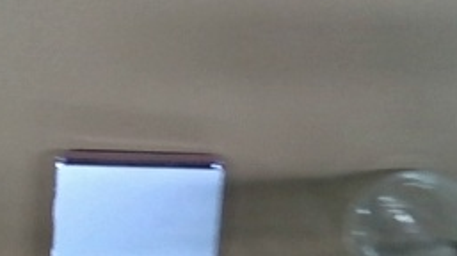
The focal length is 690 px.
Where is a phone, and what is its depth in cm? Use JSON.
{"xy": [137, 246], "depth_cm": 31.5}
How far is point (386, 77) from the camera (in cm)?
32.6
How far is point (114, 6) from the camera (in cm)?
30.9
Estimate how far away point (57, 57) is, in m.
0.31
